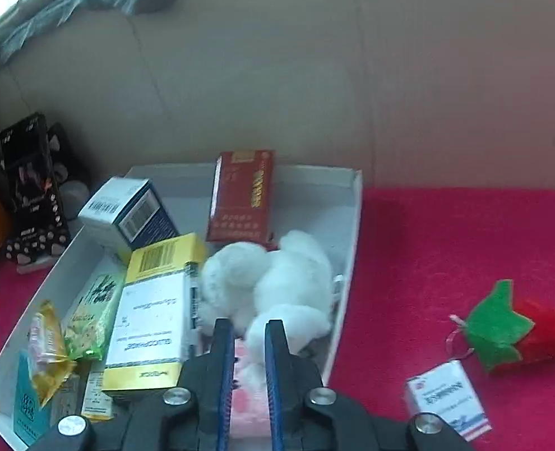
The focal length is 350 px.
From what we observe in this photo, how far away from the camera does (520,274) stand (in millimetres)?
231

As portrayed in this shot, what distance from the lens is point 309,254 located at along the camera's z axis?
23.6 cm

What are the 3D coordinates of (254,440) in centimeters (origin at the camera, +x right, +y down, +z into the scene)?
(-1.2, 13.2, 18.4)

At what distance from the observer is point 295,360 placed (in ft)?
0.329

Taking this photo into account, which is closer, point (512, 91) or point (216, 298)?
point (216, 298)

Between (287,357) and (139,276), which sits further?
(139,276)

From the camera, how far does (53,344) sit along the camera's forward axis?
0.579 ft

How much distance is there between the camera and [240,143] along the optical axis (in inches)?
13.27

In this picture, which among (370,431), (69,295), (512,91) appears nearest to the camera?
(370,431)

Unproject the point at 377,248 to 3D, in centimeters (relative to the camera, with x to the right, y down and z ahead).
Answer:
(8.4, 1.9, 28.2)

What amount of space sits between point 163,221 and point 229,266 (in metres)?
0.099

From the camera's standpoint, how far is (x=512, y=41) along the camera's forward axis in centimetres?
20.8

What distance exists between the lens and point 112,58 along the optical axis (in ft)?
0.932

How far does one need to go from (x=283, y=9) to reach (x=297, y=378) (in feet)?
0.855

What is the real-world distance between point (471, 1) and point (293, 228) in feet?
0.833

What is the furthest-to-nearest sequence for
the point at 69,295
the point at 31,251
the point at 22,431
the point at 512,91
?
the point at 31,251, the point at 69,295, the point at 512,91, the point at 22,431

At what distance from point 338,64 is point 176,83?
0.151m

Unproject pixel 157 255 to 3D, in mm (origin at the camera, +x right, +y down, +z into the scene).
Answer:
(-86, 21, 236)

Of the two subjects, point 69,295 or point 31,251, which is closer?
point 69,295

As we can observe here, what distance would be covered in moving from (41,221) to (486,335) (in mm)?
428

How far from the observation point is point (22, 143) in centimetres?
31.2

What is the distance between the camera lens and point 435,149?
297 millimetres

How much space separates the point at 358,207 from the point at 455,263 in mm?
94
